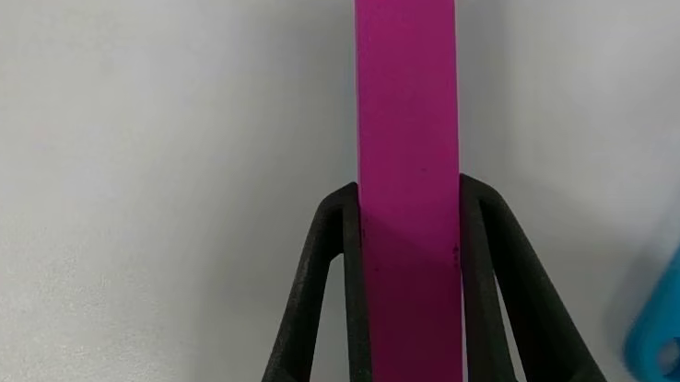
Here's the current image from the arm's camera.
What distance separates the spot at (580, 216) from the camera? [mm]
It's roughly 139mm from the lens.
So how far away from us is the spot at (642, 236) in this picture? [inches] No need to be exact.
Approximately 5in.
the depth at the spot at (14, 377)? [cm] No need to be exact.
Roughly 13cm from the viewpoint.
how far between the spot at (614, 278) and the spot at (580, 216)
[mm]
They're about 16mm apart.
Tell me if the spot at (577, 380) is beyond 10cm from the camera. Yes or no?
no
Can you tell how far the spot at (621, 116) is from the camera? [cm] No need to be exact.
Somewhere near 14cm.
